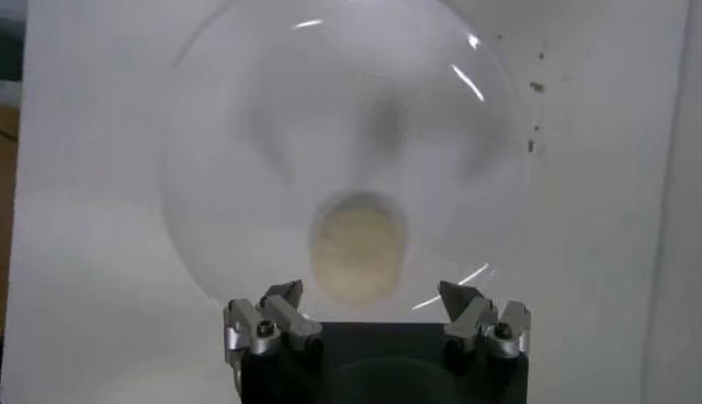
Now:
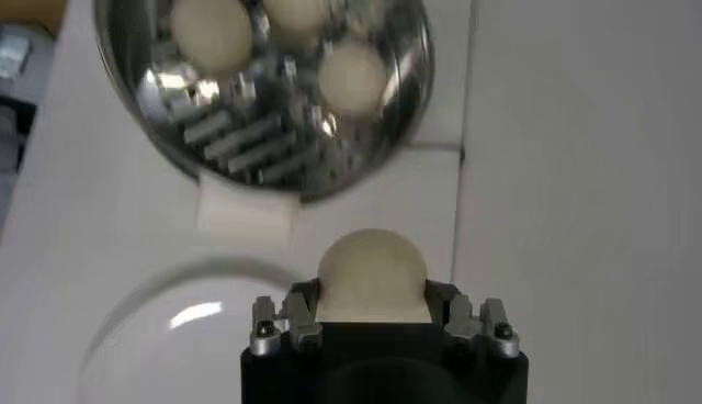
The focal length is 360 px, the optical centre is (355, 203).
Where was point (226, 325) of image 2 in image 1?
[344, 49]
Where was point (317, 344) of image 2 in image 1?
on the gripper
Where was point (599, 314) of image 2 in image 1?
out of view
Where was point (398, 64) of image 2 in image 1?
out of view
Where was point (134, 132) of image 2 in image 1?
out of view
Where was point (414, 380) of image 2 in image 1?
on the gripper
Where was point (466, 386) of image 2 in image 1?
on the gripper
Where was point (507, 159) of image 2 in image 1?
out of view
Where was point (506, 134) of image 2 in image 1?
out of view
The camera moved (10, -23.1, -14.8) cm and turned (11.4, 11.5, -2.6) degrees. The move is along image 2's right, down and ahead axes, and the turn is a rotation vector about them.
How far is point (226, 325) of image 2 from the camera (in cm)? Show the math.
In image 1: (344, 49)
Lens distortion: small
Without the rotation = (344, 49) rotated by (-11.4, -11.5, 2.6) degrees = (278, 124)
Shift in y = 124 - 325 = -201 px
Pixels from centre = 124 - 203 = -79 px
Depth = (focal length * move down - pixels from centre * move ahead) / shift = (360 * (-23.1) - (-79) * (-14.8)) / (-201) = (-8316 - 1169.2) / (-201) = -9485.2 / (-201) = 47.2 cm
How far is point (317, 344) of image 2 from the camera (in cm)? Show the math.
In image 1: it moves with the camera, so can't triangulate
Estimated depth ~ 14.5 cm
